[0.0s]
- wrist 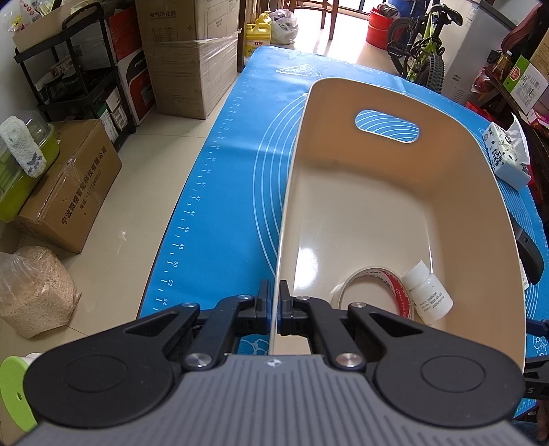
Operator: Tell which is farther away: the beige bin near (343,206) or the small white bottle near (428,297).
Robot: beige bin
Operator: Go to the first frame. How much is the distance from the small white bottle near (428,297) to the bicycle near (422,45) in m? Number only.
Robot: 1.056
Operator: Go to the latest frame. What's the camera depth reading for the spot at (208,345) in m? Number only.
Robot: 0.065
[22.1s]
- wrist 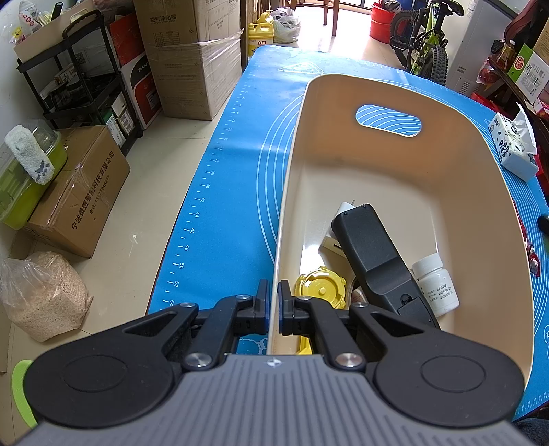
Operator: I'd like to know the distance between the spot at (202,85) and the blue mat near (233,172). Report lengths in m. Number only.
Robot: 0.745
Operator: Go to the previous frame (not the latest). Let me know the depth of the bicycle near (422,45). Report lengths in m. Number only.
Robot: 0.723
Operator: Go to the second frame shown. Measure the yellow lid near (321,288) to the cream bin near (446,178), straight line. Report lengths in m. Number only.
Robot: 0.212
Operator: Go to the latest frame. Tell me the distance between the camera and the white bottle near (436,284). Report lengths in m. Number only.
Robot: 0.205
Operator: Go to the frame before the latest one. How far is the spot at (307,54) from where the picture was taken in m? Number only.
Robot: 0.475
